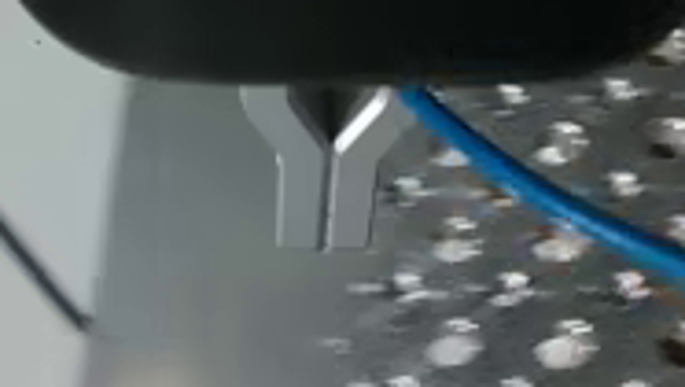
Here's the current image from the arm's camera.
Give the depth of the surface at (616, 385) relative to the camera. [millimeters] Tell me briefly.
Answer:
Estimated at 203 millimeters.
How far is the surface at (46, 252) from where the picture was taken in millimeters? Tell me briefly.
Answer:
229 millimeters or so.
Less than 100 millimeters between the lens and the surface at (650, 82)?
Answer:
no
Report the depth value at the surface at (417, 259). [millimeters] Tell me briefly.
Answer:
217 millimeters, roughly.
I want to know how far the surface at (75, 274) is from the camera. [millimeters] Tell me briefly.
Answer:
That's 226 millimeters.
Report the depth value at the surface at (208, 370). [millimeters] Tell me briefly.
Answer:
Roughly 213 millimeters from the viewpoint.
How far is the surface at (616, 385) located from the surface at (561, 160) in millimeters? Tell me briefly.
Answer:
Just about 45 millimeters.
